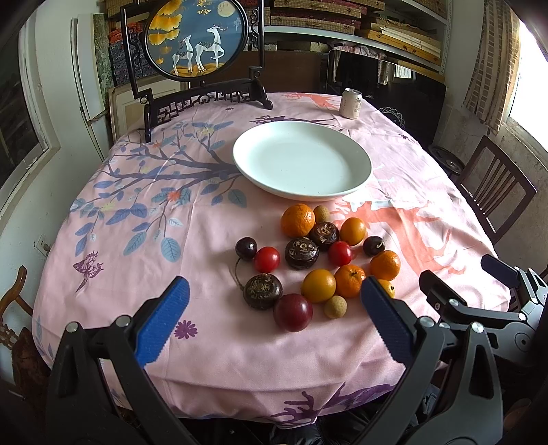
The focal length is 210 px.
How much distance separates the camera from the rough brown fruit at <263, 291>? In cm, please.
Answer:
20.7 cm
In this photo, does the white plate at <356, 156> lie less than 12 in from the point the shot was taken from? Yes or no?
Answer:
no
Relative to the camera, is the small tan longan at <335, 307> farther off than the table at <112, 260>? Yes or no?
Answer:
no
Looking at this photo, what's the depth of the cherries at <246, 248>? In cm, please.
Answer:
23.9 cm
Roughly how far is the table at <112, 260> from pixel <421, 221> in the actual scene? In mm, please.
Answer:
495 mm
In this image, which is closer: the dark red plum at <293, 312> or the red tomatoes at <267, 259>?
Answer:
the dark red plum
